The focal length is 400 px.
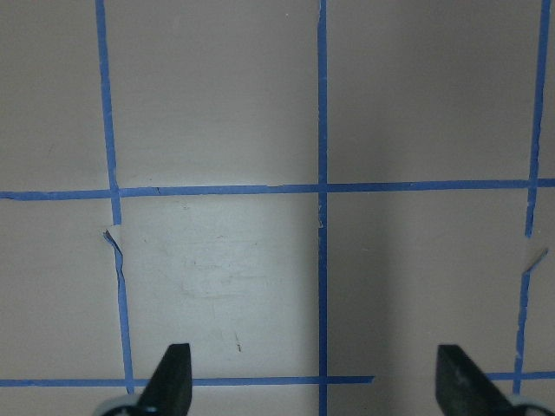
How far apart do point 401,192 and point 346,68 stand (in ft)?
0.501

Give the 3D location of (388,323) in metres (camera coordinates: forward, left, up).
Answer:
(0.489, -0.132, -0.139)

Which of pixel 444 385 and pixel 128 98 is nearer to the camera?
pixel 444 385

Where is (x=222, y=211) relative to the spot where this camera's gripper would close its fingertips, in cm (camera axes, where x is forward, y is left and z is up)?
(30.8, 7.9, 5.6)

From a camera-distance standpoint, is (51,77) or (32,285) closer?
(51,77)

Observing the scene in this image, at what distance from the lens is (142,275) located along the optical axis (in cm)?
48.1

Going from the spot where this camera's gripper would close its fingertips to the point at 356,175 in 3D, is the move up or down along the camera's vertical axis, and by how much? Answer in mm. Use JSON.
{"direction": "up", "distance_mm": 97}

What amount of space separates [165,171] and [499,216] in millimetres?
390

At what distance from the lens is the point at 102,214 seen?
18.50 inches

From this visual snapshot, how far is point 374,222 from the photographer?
0.470m

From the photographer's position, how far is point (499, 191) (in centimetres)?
46.3

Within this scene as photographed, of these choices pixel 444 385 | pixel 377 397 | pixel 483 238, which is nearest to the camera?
pixel 444 385

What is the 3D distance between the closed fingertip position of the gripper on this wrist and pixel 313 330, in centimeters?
34.4

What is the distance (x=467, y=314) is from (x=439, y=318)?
0.114ft

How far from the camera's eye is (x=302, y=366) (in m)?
0.498

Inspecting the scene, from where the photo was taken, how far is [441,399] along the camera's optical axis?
140 mm

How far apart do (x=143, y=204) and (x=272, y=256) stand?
163 millimetres

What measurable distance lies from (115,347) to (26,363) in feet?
0.380

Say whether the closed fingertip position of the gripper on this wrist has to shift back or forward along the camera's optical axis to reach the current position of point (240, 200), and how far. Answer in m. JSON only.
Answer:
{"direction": "forward", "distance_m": 0.306}

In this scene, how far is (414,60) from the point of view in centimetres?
44.2

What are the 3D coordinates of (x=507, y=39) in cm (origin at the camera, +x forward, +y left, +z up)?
(43.8, -24.9, 18.6)

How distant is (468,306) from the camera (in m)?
0.485

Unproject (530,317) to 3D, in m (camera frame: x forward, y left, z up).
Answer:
(0.487, -0.304, -0.131)

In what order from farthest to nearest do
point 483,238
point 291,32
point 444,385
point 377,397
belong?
1. point 377,397
2. point 483,238
3. point 291,32
4. point 444,385

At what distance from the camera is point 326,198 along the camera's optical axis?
0.466 m

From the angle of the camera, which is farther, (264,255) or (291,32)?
(264,255)

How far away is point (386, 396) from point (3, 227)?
50.7 cm
